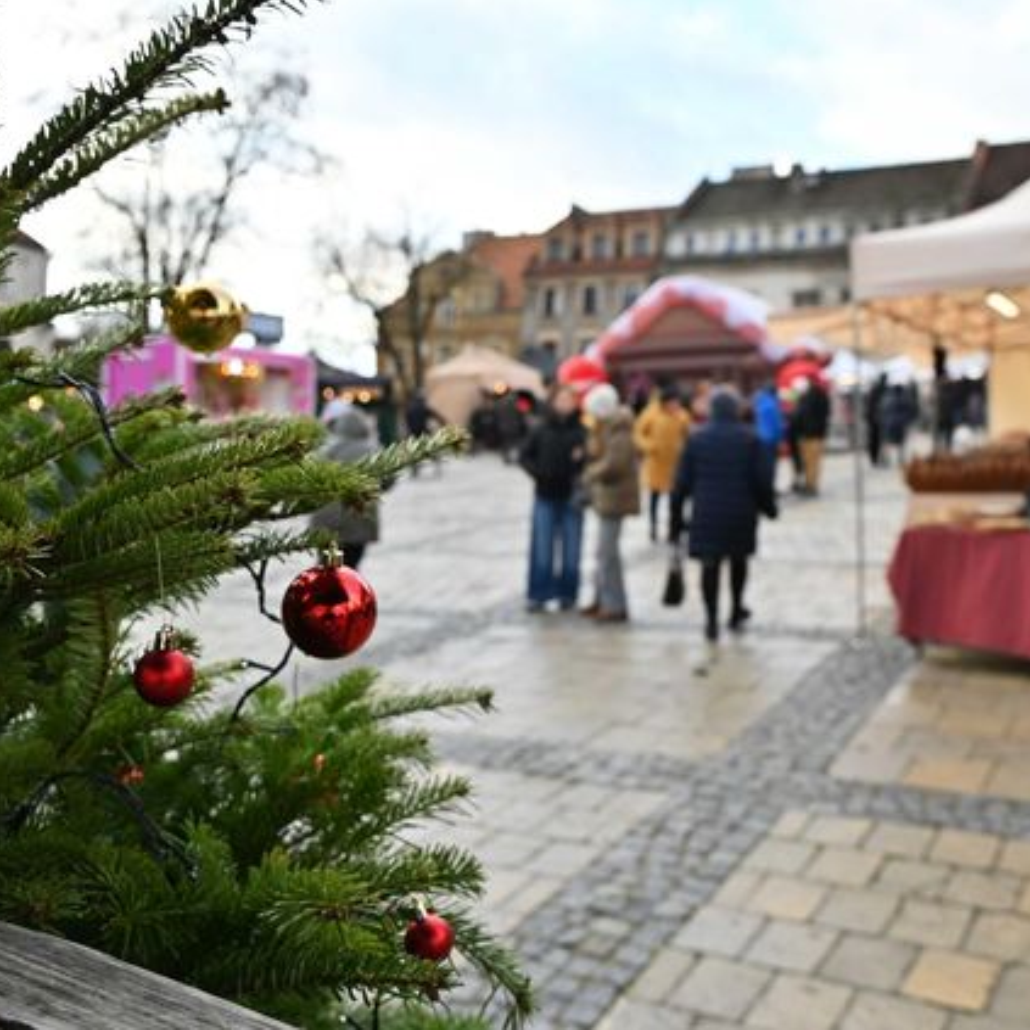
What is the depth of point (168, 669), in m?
1.234
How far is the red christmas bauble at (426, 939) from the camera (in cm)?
129.2
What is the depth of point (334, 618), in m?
1.177
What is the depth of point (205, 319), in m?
1.583
